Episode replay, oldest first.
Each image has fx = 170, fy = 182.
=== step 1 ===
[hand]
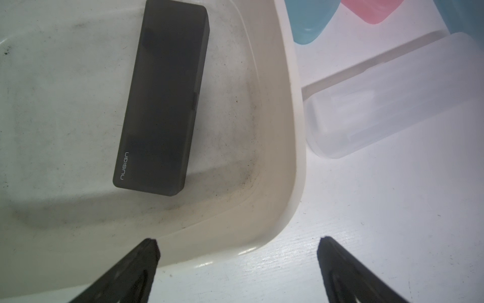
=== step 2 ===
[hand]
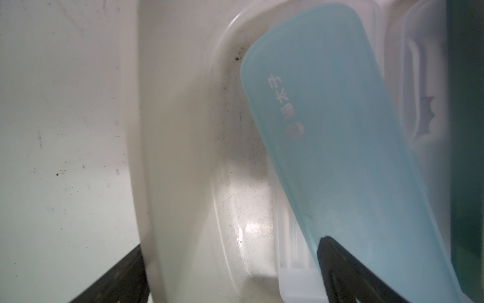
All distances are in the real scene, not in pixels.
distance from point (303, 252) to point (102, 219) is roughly 7.8 in
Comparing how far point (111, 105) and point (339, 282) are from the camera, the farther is point (111, 105).
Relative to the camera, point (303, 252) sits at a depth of 5.7 in.
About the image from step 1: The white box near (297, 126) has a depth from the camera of 5.0 in.
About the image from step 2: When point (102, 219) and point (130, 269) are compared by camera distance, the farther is point (102, 219).
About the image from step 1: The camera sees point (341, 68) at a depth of 8.2 in.
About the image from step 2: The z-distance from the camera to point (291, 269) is 5.8 in.
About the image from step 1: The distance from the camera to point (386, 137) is 8.1 in.
